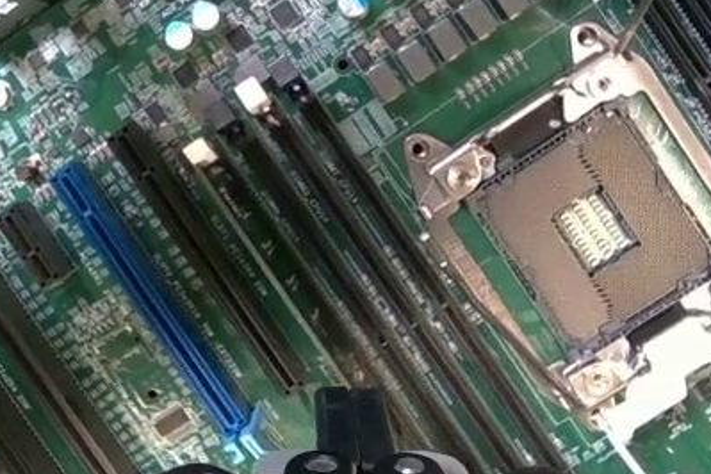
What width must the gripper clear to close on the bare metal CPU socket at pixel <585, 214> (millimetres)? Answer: ~49 millimetres
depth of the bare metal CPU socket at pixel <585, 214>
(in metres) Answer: ~0.201 metres
